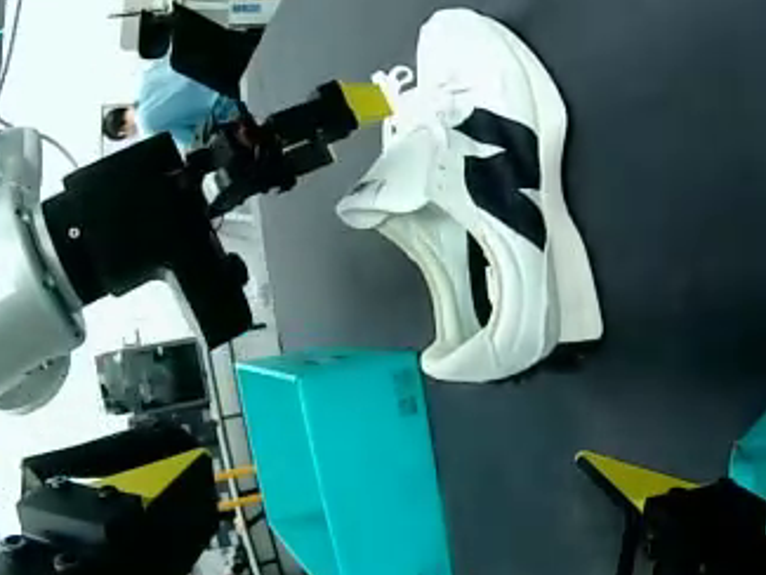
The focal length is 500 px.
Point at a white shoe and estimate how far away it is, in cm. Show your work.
Location: (474, 133)
Endpoints: (343, 217), (559, 179)
Size in pixels = sqrt((559 - 343)^2 + (217 - 179)^2) = 219 px
Physical size ≈ 15.0 cm
Distance = focal length * physical size / size in pixels = 500 * 15.0 / 219 = 34.2 cm
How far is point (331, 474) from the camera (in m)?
0.475
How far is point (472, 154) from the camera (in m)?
0.315
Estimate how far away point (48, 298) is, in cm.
18.4
